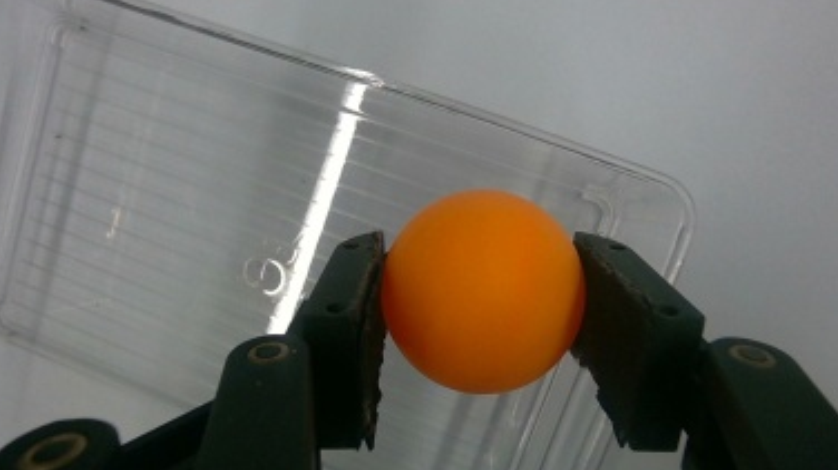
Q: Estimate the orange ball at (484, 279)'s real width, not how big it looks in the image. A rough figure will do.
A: approximately 3 cm
